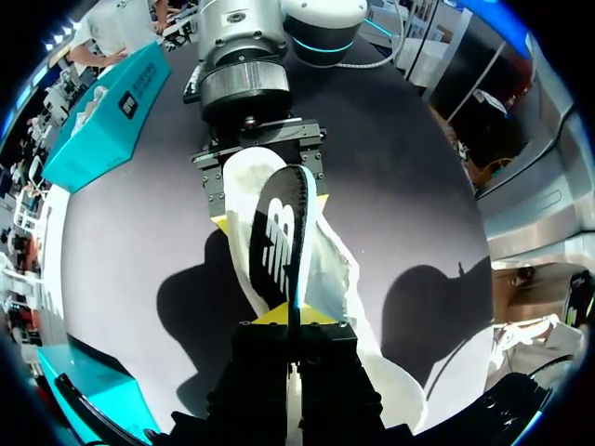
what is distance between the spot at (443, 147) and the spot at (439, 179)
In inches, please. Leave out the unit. 3.6
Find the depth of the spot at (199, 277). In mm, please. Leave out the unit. 220
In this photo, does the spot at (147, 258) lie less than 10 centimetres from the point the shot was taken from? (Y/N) N.
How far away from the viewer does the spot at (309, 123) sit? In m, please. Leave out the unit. 0.165
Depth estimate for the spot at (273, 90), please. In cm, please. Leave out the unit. 9.9
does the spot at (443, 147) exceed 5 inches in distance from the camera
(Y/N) Y.
